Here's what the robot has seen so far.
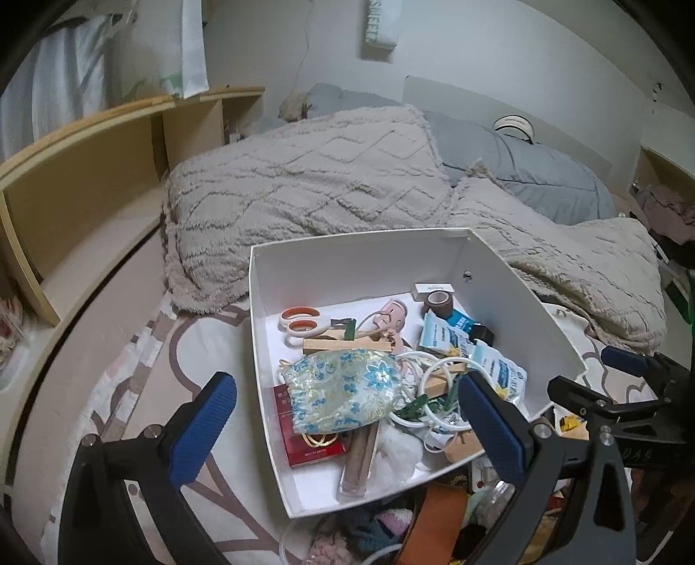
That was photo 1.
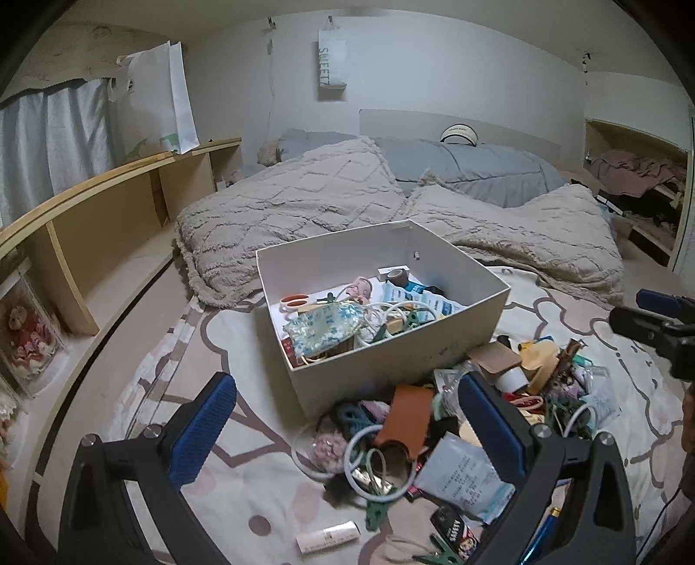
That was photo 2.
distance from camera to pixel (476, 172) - 804 mm.
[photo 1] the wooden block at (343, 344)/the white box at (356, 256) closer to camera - The wooden block.
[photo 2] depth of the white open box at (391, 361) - 277 mm.
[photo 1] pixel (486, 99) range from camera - 730 mm.
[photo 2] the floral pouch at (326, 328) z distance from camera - 339 mm.
